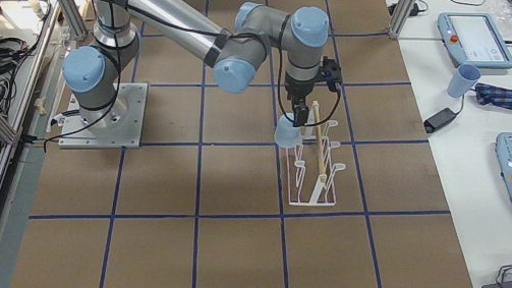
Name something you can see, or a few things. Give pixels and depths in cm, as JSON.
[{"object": "blue cup on desk", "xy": [465, 75], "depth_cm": 131.0}]
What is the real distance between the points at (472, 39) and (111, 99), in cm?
137.7
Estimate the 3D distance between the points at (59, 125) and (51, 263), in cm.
44.8
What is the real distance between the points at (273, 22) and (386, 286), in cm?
70.6
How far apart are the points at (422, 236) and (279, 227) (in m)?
0.392
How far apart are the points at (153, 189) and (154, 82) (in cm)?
41.0
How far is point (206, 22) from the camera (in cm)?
72.3
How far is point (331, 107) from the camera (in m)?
1.255
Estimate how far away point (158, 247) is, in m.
1.021
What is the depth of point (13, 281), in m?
0.980
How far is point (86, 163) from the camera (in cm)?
115.1
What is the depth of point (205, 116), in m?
1.236
